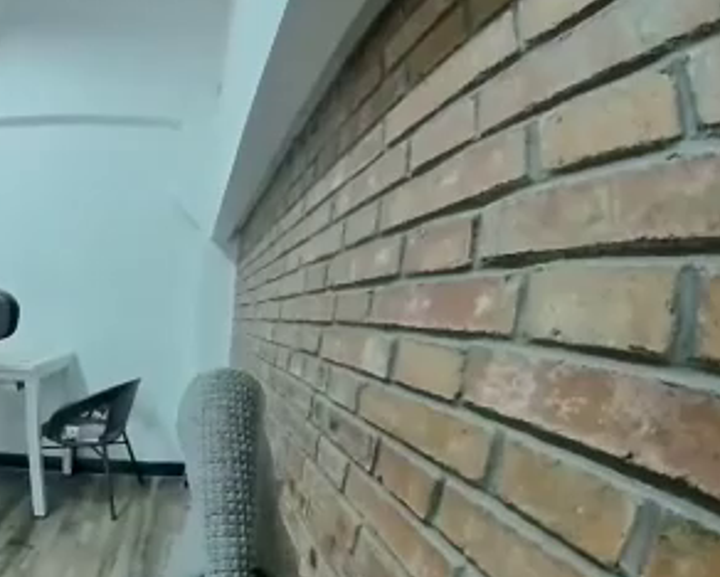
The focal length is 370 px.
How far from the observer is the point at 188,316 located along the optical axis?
194.8cm

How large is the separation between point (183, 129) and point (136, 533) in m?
2.212

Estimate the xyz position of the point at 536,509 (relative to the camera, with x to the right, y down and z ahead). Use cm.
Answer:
(12.9, 13.8, 22.8)

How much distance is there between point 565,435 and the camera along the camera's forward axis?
0.750 feet

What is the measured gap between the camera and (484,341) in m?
0.315

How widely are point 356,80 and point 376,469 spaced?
0.603 m

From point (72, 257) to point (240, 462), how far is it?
2251 millimetres

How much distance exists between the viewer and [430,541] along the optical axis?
303mm

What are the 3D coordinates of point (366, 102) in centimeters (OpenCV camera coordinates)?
(2.0, -28.9, 59.7)

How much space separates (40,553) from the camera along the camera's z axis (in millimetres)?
845

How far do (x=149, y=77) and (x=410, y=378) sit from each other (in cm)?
243.8

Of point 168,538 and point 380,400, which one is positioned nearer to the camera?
point 380,400

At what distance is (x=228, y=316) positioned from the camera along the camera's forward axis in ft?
6.507

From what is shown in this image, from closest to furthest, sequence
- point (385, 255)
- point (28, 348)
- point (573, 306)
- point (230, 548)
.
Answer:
point (230, 548)
point (573, 306)
point (385, 255)
point (28, 348)

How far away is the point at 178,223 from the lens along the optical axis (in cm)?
196.7

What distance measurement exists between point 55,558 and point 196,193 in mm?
1991

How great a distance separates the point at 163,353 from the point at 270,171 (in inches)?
51.70

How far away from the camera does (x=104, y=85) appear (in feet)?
6.097

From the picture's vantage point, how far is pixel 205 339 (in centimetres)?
192.9

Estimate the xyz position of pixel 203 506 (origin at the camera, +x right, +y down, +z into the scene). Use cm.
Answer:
(-3.7, 5.5, 7.7)

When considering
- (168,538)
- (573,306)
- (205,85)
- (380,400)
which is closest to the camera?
(573,306)

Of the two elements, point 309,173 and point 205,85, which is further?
point 205,85

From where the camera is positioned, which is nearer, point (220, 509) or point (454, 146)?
point (220, 509)
